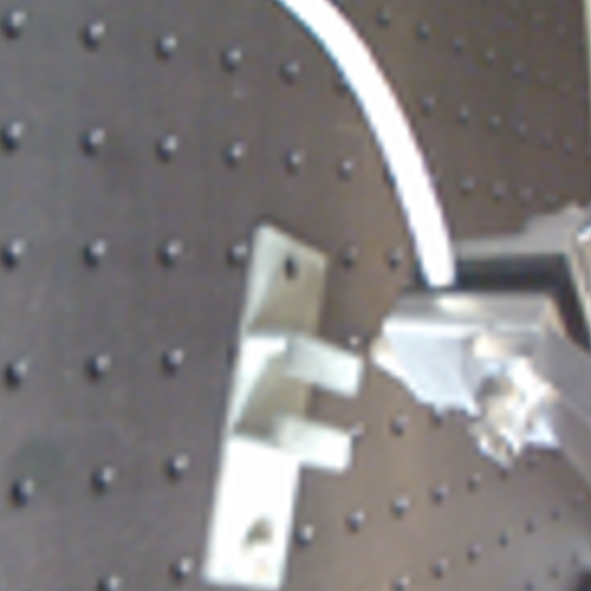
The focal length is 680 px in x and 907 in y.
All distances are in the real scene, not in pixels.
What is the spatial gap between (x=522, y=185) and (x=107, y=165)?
21.7 centimetres

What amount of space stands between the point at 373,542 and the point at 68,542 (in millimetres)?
122

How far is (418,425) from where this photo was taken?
274 mm

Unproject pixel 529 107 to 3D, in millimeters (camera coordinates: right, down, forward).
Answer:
(122, -74, 337)

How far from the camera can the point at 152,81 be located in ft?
0.67

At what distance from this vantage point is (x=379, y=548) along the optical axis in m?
0.26

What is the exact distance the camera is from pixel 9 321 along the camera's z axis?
17.4 centimetres

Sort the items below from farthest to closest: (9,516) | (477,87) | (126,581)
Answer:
(477,87) → (126,581) → (9,516)

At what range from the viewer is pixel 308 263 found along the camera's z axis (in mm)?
236

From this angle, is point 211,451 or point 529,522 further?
point 529,522

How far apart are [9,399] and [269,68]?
121mm

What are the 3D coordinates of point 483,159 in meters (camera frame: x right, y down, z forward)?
(0.088, -0.048, 0.309)

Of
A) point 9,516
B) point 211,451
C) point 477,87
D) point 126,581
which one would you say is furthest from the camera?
point 477,87

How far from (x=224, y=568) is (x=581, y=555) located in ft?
0.81

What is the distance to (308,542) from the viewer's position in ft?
0.78

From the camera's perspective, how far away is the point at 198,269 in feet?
0.70

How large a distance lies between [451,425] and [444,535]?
0.04 m

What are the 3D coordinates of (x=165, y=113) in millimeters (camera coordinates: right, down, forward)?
(-40, -43, 206)

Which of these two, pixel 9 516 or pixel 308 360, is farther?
pixel 308 360

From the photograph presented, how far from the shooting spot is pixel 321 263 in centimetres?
24.0

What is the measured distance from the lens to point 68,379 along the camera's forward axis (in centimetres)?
18.4

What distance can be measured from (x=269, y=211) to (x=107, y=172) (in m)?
0.06
